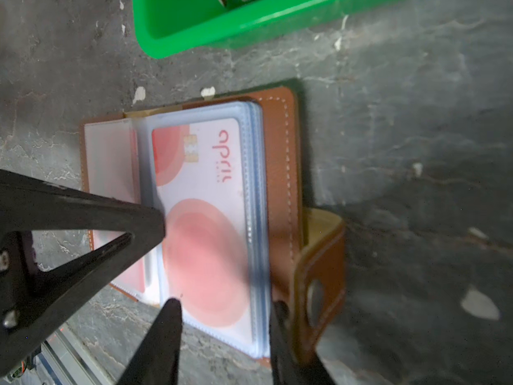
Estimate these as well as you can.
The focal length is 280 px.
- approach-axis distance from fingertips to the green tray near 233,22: 13 mm
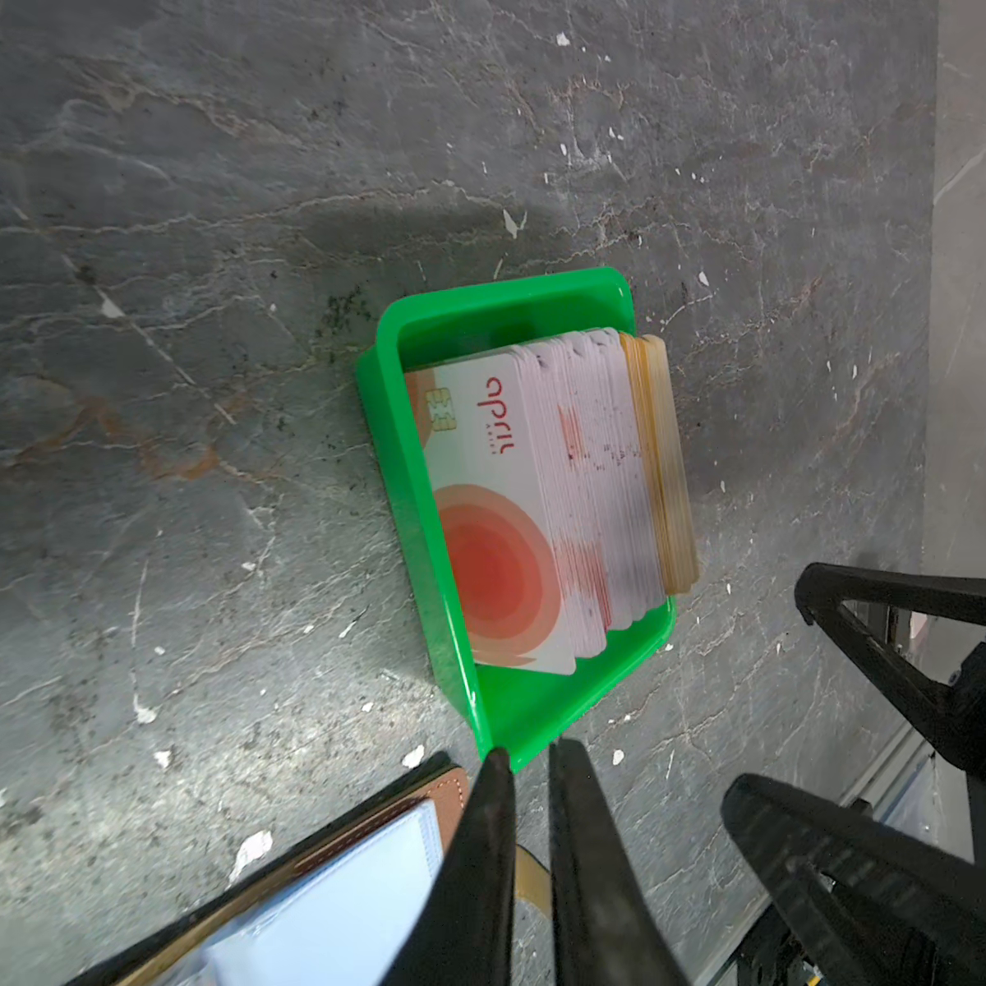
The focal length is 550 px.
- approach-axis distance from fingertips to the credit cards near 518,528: 73 mm
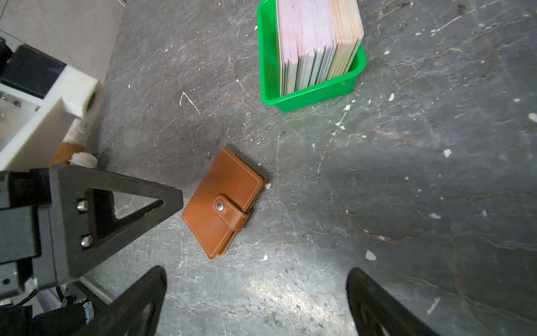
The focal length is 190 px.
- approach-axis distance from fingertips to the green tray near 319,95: 138 mm
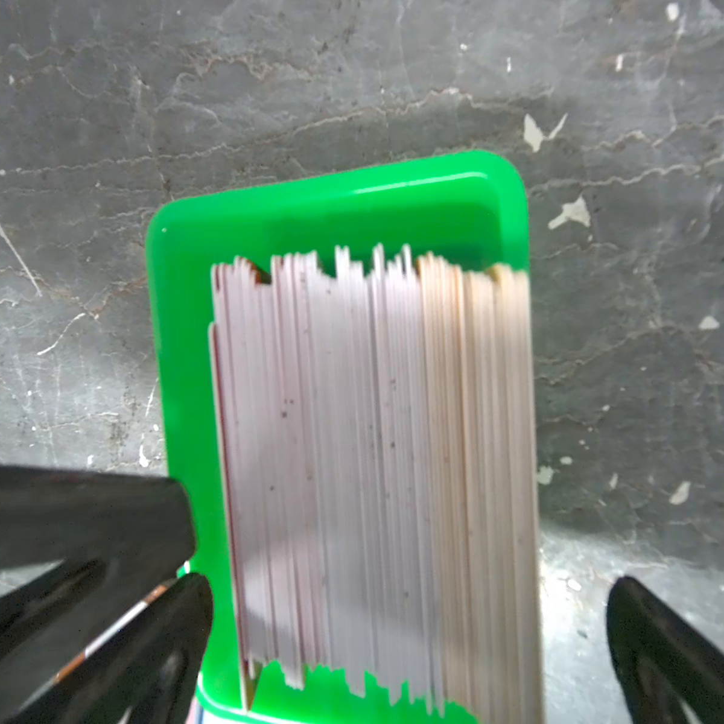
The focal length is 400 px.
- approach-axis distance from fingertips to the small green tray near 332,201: 36 mm
